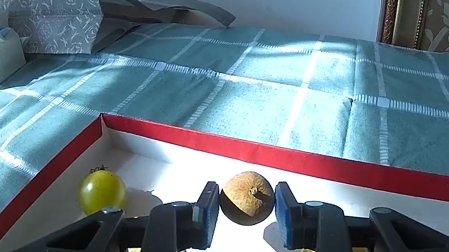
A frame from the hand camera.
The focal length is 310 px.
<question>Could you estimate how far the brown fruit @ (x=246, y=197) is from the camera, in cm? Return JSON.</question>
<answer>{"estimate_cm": 12.5}</answer>
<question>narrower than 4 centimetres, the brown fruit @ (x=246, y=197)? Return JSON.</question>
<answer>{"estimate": true}</answer>
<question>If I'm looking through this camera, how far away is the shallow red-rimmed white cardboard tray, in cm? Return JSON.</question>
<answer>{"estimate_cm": 23.4}</answer>
